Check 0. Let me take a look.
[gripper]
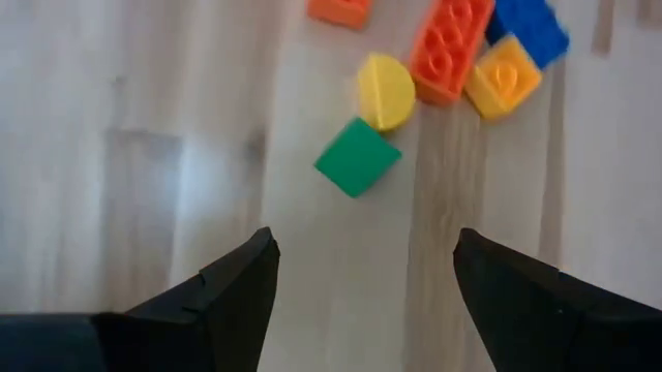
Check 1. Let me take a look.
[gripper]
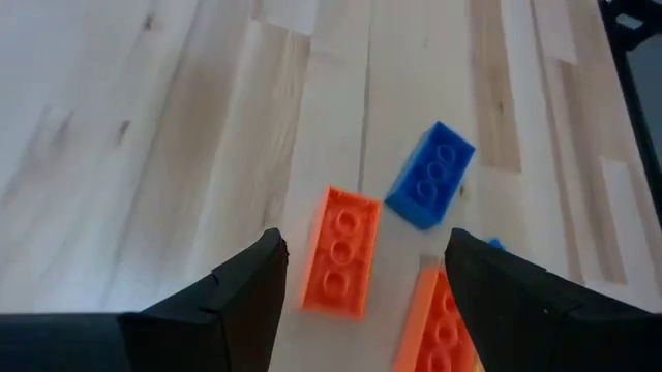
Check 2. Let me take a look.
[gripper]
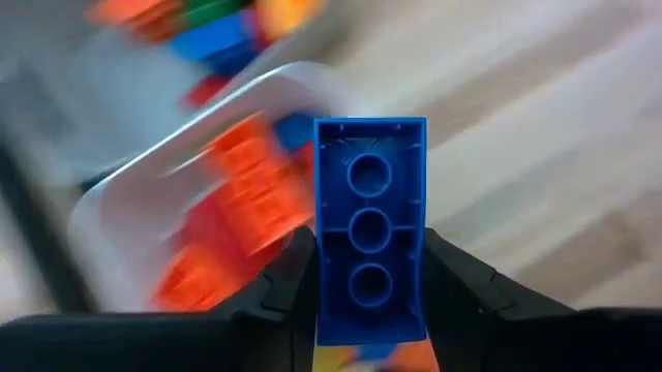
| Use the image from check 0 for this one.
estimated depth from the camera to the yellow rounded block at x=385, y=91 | 16.6cm |
